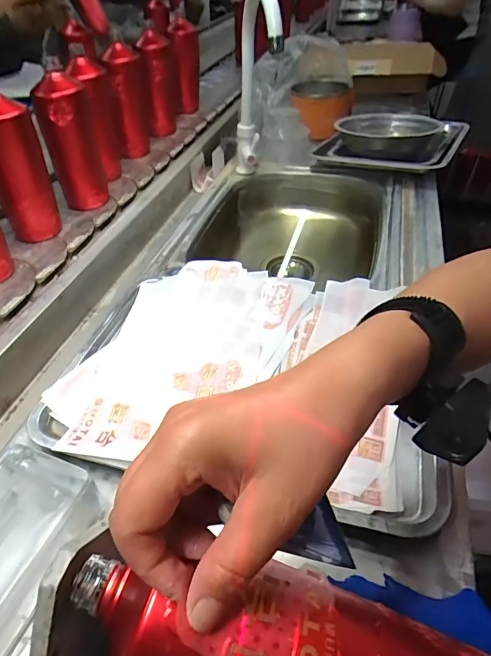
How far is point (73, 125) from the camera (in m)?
0.67
